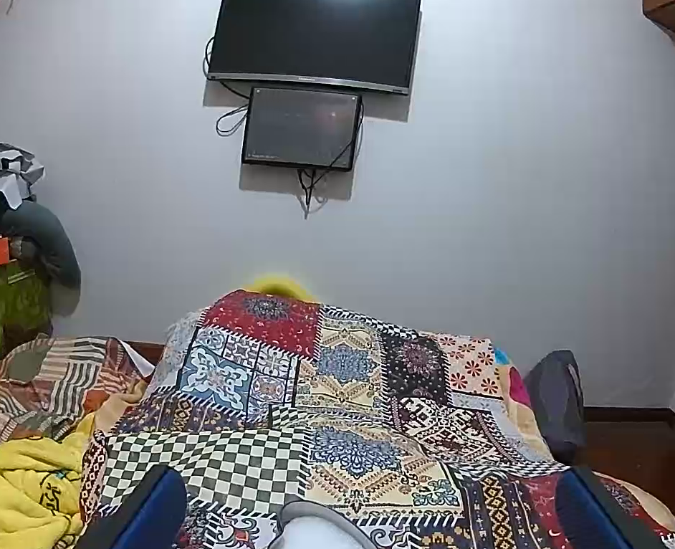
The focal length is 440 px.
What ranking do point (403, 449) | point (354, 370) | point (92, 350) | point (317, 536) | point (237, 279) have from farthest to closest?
point (237, 279) → point (92, 350) → point (354, 370) → point (403, 449) → point (317, 536)

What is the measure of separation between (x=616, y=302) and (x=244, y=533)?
1.913 m

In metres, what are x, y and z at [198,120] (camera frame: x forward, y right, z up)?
(1.552, -0.530, 0.597)

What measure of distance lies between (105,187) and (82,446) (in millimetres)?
1334

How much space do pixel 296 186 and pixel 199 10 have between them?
85.2 cm

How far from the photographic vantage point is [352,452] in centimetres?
48.5

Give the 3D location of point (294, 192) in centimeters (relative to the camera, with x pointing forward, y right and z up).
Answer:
(161.7, -15.9, 30.7)

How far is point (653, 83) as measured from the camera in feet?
4.923

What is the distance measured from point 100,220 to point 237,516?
62.06 inches

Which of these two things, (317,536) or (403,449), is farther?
(403,449)

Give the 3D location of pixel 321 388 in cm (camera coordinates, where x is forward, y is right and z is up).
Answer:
(80.3, -3.1, -21.1)

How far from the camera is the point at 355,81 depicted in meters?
1.469

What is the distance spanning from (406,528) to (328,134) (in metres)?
1.351

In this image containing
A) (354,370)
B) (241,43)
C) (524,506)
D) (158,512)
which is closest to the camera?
(158,512)

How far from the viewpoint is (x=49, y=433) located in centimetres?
72.1

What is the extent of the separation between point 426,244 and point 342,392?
977 millimetres

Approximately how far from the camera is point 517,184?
1608 mm

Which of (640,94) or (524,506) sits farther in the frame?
(640,94)

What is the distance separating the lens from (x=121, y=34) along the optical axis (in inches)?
57.67

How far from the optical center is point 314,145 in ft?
4.950

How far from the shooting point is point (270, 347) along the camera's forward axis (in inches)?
33.97

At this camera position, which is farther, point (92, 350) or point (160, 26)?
point (160, 26)

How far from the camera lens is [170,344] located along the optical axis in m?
0.836
